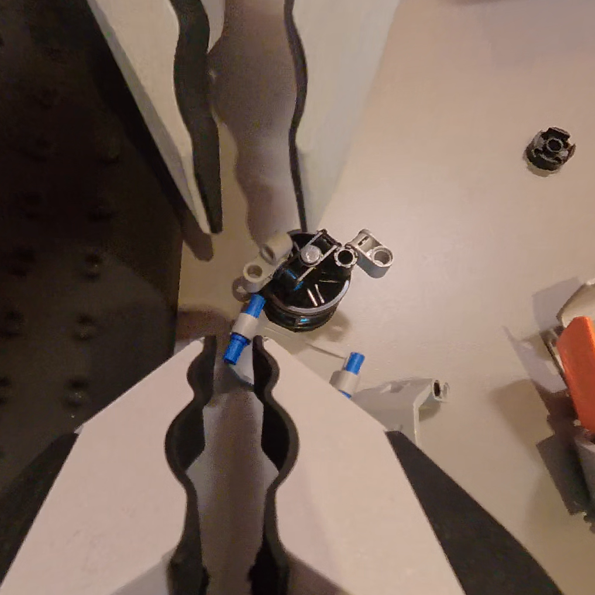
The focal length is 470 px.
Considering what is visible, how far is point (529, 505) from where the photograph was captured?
0.528 ft

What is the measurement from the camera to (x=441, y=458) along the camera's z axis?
0.536 feet

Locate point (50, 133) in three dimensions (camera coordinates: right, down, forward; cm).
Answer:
(-8.9, -5.6, 17.0)

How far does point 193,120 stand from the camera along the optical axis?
12.5cm

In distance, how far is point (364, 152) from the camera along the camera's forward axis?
0.209 meters

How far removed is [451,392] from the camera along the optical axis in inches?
6.84

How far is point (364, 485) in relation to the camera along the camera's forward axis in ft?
0.261

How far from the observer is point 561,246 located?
0.203m

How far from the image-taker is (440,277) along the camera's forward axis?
0.191m

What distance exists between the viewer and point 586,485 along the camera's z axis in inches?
6.55
